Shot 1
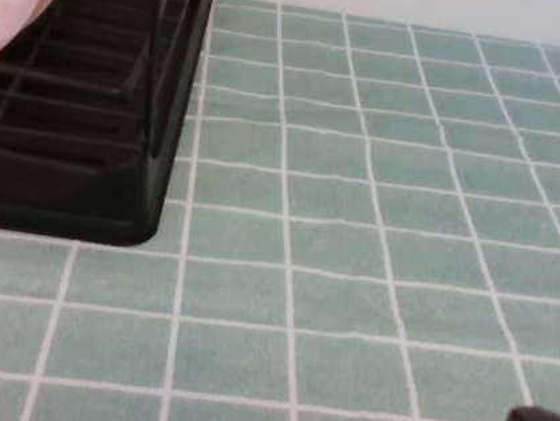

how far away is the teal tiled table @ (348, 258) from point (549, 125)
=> 7 in
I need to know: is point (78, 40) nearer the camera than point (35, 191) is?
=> nope
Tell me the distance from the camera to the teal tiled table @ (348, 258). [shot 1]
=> 14 in
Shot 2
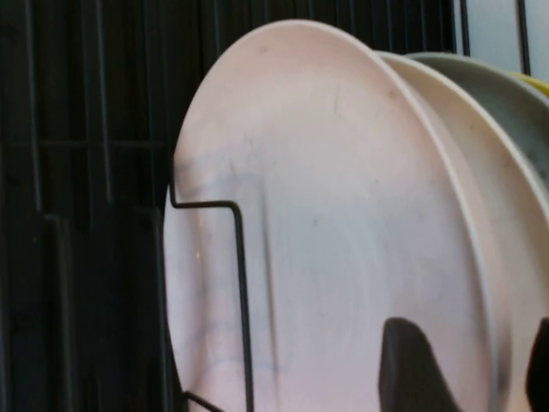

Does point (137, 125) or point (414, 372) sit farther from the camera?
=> point (137, 125)
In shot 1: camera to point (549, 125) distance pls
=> 19 in
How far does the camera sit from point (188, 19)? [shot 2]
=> 11 in
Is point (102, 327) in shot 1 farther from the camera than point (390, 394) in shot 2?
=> yep
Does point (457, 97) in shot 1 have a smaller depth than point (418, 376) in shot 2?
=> nope
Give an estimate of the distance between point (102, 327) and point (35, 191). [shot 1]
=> 3 in
